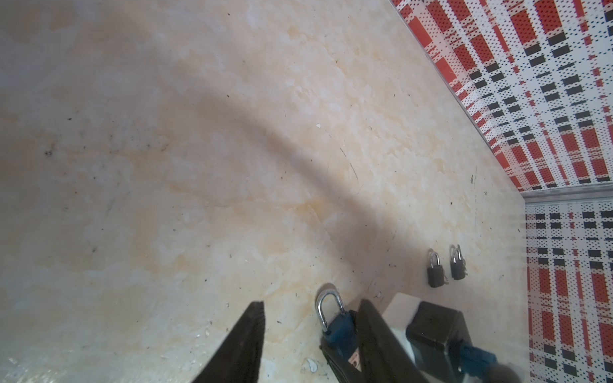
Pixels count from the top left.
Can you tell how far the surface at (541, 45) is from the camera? about 43.4 cm
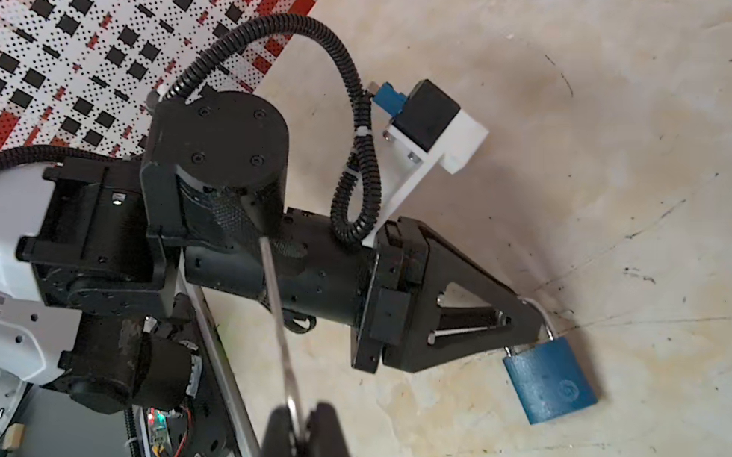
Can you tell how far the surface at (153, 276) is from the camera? about 27.2 cm
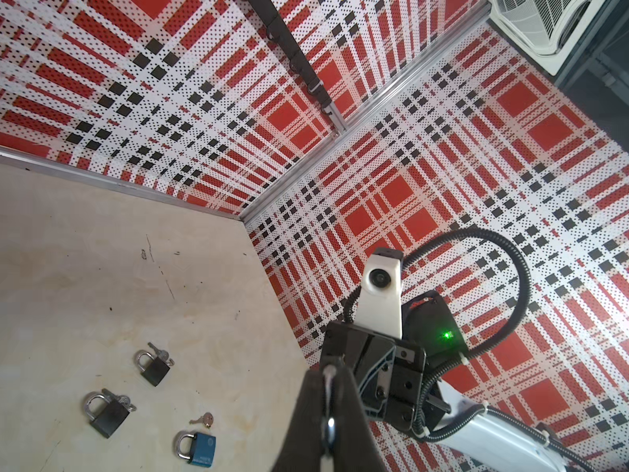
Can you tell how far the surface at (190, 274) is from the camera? about 60.4 cm
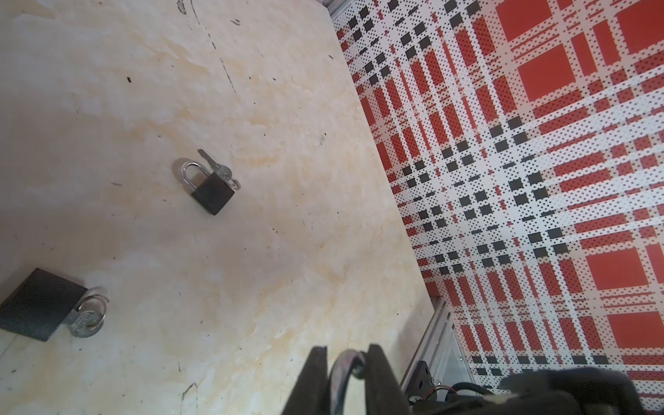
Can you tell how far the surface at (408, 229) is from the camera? about 68.0 cm
